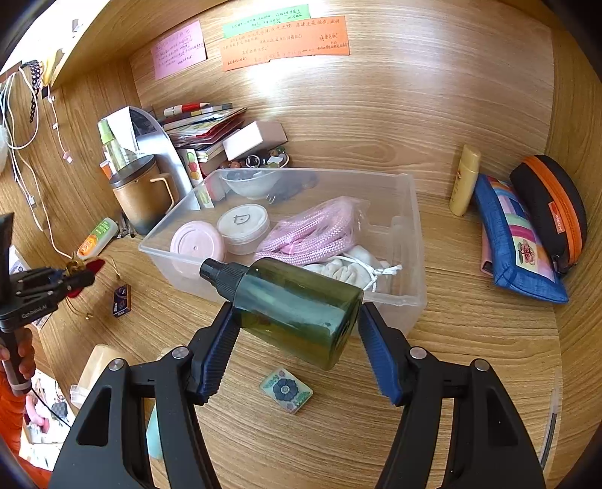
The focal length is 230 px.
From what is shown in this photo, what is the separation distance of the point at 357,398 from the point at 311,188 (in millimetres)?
231

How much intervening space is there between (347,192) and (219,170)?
0.177 m

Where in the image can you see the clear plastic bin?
[409,240]

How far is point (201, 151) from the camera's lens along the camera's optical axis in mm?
305

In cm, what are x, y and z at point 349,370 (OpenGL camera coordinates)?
(4.3, -9.8, -17.0)

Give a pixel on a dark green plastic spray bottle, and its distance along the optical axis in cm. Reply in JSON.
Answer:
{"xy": [294, 308], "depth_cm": 9.5}

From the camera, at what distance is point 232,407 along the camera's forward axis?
0.155 m

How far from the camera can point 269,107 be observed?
12.88 inches

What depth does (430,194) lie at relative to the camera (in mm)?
325

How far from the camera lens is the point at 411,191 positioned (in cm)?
20.1

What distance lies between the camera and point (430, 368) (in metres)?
0.062

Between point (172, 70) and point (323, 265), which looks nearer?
point (323, 265)

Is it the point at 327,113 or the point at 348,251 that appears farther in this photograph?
the point at 327,113

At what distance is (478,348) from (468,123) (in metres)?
0.287

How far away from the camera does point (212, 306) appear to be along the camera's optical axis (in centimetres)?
23.2

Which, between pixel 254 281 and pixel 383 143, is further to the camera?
pixel 383 143

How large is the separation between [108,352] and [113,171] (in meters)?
0.332

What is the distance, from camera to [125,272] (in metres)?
0.287

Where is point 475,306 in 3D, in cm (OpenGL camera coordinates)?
(18.6, -5.8, -18.5)
